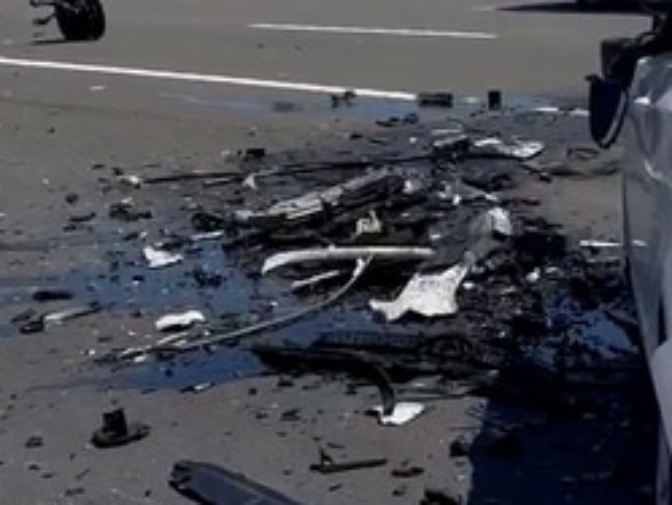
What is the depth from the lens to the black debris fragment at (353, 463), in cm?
497.3
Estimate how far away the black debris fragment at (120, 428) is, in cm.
532.4
